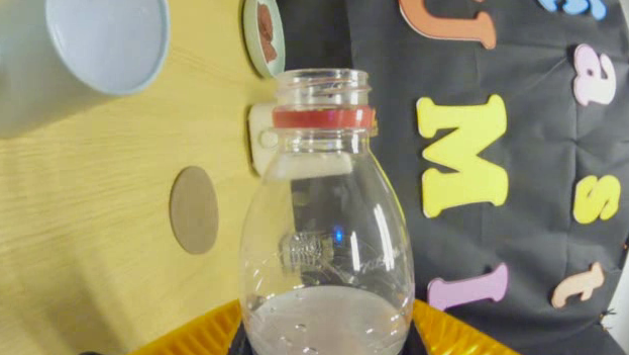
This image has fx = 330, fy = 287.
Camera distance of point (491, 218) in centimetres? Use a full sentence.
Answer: The z-distance from the camera to point (491, 218) is 89.7 cm.
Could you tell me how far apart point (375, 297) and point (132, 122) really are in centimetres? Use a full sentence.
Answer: Measured point to point, point (375, 297) and point (132, 122) are 25.3 cm apart.
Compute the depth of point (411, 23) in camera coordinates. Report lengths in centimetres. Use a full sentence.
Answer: From the lens, point (411, 23) is about 80.9 cm away.
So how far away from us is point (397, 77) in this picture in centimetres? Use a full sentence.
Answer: In this image, the depth of point (397, 77) is roughly 83.4 cm.
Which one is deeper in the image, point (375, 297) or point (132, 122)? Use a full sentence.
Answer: Between point (132, 122) and point (375, 297), the object deeper in the scene is point (132, 122).
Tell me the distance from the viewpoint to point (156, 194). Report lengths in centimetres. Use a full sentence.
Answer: Relative to the camera, point (156, 194) sits at a depth of 27.7 cm.
